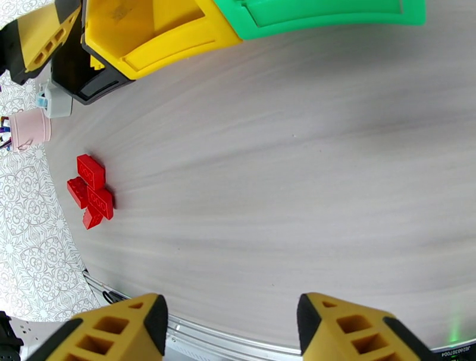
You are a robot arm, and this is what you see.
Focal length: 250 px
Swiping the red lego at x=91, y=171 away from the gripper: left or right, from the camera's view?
Left
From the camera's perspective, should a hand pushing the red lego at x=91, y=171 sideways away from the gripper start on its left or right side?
Right
